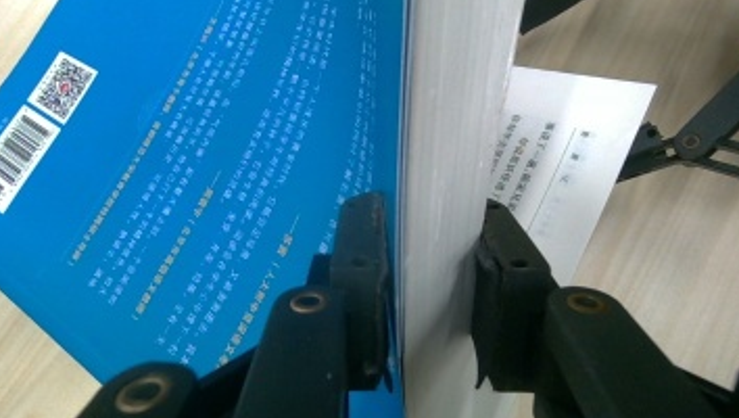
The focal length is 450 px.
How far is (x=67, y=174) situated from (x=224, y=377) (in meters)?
0.21

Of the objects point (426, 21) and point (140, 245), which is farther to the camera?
point (140, 245)

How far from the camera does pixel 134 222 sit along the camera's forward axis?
0.22 metres

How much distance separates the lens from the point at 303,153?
21.1 cm

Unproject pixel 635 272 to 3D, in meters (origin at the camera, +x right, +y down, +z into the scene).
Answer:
(0.121, 0.029, 0.204)

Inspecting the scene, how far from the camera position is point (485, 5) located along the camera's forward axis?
7.1 cm

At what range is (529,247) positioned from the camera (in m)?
0.08

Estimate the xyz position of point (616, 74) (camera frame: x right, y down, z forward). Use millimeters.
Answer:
(123, -67, 221)

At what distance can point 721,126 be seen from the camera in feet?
0.49

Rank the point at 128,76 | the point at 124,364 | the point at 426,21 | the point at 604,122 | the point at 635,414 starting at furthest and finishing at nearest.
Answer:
the point at 128,76 > the point at 124,364 > the point at 604,122 > the point at 426,21 > the point at 635,414

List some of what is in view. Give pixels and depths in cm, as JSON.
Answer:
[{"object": "book", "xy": [193, 109], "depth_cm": 22.7}]

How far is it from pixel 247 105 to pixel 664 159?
0.593 feet

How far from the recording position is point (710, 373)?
0.639 feet

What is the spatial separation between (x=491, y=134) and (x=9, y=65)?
10.62 inches

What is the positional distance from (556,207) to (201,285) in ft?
0.51

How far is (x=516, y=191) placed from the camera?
0.16 meters

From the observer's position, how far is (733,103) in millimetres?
148

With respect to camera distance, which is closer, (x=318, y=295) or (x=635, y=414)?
(x=635, y=414)
